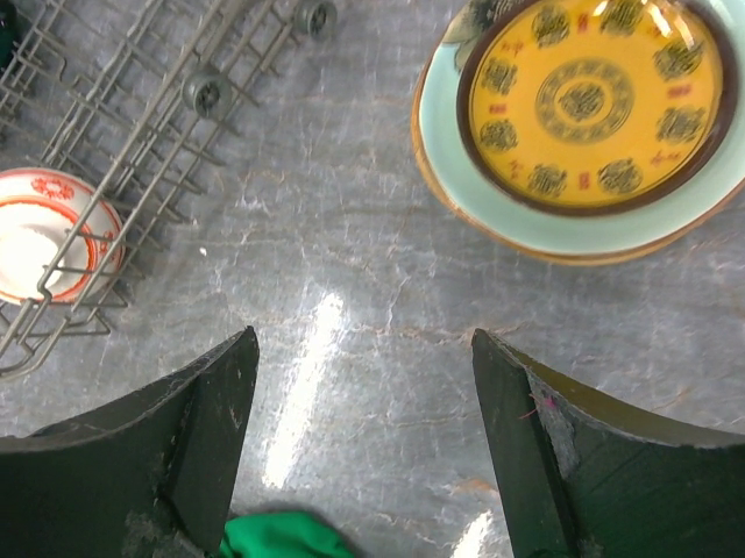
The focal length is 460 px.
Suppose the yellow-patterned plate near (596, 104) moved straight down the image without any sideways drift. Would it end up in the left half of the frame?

no

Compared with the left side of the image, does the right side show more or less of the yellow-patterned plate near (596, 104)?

more

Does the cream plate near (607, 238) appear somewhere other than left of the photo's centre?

yes

